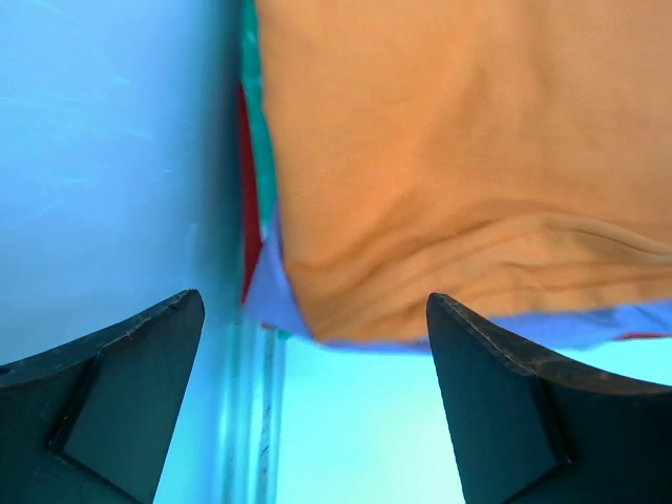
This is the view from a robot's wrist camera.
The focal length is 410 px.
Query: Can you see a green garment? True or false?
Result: true
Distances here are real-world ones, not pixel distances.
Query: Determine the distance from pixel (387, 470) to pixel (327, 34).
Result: around 349 mm
